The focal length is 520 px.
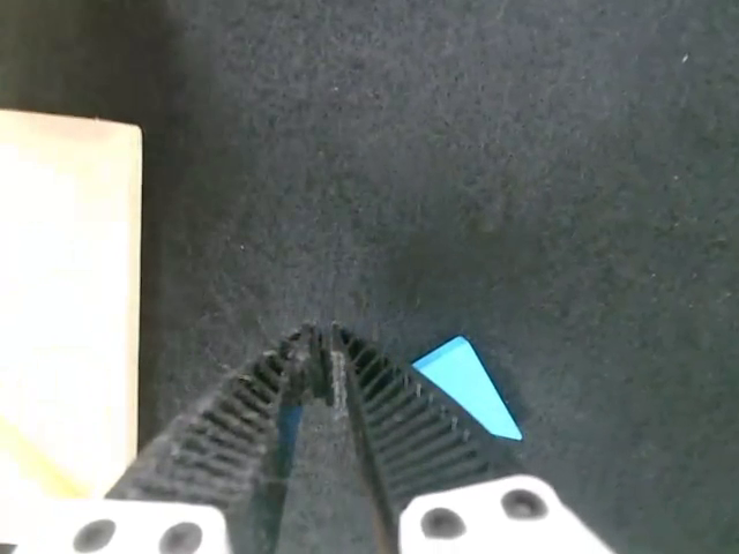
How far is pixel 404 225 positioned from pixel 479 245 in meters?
0.022

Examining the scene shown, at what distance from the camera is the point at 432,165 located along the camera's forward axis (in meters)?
0.145

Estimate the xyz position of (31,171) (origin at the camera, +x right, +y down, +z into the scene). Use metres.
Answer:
(-0.089, -0.026, 0.142)

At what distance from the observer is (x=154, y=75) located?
5.47 inches

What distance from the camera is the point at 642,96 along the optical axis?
0.469 ft

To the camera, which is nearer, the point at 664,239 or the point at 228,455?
the point at 228,455

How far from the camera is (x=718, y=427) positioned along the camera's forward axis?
0.529 ft

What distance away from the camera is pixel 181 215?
0.145 m

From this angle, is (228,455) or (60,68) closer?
(228,455)

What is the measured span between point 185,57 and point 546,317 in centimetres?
12.3

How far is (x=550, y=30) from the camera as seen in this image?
140 millimetres

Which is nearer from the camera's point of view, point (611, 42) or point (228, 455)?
point (228, 455)

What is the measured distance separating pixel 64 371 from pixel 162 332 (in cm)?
3.0

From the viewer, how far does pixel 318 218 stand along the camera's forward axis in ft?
0.480

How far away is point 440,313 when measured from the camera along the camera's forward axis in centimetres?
15.2

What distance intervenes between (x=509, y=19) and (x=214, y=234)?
9.8 centimetres

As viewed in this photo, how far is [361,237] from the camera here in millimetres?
148

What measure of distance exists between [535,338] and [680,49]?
0.088m

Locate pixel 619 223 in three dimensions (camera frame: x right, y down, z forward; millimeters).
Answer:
(73, -13, 149)

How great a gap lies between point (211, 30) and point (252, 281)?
0.067 metres

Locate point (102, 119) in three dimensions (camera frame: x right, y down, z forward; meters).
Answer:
(-0.069, -0.040, 0.140)
